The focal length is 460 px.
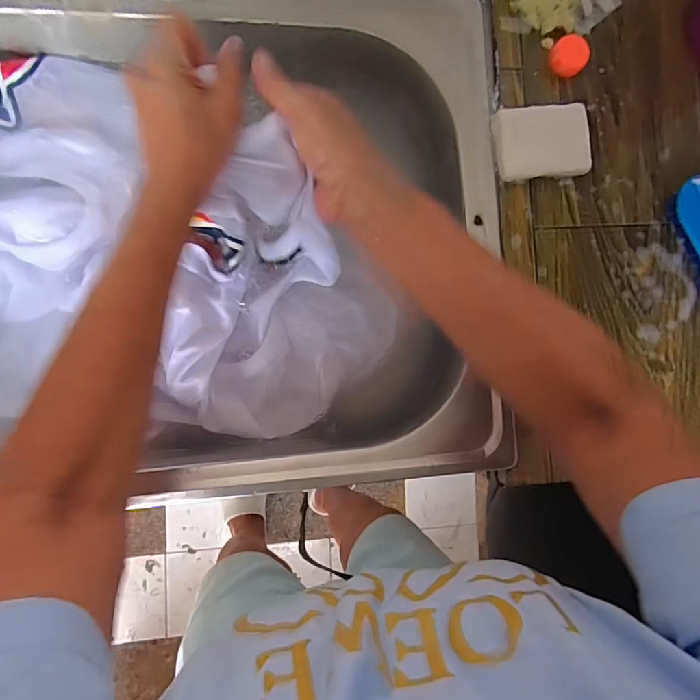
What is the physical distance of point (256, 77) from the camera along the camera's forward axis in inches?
12.59

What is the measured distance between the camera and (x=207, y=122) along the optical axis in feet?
1.00

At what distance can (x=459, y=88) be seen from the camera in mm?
396

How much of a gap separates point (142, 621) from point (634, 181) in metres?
1.23

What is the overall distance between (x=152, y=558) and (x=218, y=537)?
15.3 cm

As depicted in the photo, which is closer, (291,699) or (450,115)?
(291,699)

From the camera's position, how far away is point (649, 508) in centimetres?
21.5

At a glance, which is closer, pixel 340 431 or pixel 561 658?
pixel 561 658

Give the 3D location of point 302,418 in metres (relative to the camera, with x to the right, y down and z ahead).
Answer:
(-0.043, 0.062, 0.417)

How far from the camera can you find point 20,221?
383 mm

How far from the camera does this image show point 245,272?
0.41m

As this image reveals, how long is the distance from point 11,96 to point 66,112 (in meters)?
0.04

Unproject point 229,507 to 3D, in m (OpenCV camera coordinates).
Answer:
(-0.287, 0.375, 1.108)

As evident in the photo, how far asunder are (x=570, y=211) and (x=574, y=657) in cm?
35.0

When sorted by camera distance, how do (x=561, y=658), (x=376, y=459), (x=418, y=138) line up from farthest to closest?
(x=418, y=138) → (x=376, y=459) → (x=561, y=658)

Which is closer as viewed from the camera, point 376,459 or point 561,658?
point 561,658

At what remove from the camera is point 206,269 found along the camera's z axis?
1.315ft

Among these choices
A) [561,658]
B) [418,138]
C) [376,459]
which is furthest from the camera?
[418,138]

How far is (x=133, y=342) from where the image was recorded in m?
0.28

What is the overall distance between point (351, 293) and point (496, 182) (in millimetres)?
156

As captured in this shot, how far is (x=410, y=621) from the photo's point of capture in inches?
8.62

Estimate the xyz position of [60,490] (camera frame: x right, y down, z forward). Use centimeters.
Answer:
(-15.2, 7.4, 24.4)

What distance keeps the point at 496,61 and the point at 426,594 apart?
1.359 ft
